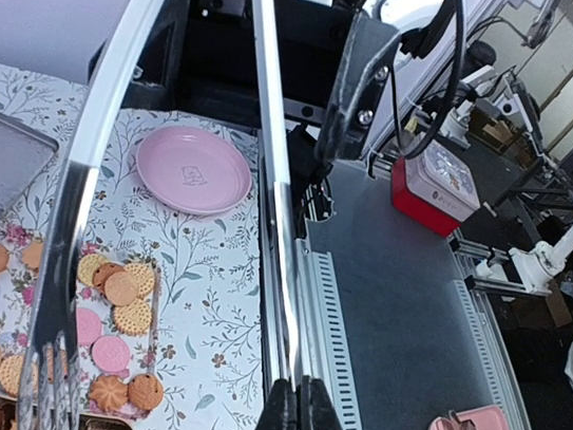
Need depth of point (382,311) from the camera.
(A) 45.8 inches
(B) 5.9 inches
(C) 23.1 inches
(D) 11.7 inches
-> C
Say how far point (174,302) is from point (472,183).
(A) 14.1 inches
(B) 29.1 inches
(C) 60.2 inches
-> B
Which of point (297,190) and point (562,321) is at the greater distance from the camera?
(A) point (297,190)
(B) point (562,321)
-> B
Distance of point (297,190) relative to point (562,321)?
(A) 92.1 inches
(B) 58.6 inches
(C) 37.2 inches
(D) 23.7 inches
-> A
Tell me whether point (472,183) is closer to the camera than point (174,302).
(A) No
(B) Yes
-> A
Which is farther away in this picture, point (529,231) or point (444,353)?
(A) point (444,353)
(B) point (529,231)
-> B
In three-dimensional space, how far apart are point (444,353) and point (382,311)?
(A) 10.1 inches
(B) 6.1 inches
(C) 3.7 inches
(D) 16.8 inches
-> B
